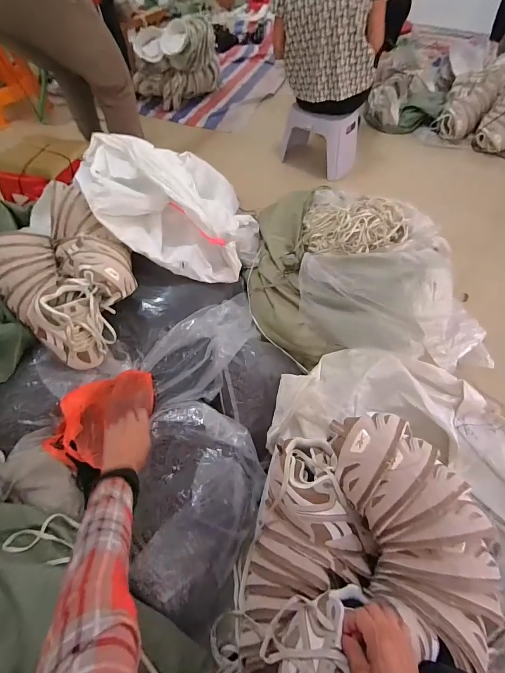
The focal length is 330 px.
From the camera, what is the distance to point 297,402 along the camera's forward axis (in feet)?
2.61

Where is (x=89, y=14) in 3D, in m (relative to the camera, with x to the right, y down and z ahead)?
(-0.507, -1.003, 1.017)

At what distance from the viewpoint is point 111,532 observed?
365mm

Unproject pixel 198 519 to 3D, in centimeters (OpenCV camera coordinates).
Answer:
(-10.5, 35.5, 63.4)

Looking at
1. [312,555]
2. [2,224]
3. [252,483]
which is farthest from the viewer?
[2,224]

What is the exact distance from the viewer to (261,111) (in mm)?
2007

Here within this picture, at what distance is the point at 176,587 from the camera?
1.903 ft

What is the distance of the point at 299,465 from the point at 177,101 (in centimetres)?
234.4

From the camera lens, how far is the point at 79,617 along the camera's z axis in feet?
0.91

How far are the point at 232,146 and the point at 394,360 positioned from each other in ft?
4.89

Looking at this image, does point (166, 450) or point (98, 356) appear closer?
point (166, 450)

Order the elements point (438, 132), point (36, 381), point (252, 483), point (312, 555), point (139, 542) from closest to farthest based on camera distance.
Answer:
1. point (312, 555)
2. point (139, 542)
3. point (252, 483)
4. point (36, 381)
5. point (438, 132)

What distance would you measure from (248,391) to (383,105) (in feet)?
6.07

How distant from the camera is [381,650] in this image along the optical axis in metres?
0.35

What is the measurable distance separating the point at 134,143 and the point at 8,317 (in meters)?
0.59

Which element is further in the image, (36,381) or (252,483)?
(36,381)

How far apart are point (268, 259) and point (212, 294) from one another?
0.731 feet

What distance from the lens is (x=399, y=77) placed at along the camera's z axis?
6.111 ft

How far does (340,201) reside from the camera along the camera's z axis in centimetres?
114.2

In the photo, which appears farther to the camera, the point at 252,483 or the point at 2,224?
the point at 2,224

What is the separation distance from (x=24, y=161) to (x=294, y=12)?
1159 mm

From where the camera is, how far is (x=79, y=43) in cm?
108.7

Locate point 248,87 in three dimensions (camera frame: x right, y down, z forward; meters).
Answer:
(-0.027, -1.654, 2.166)
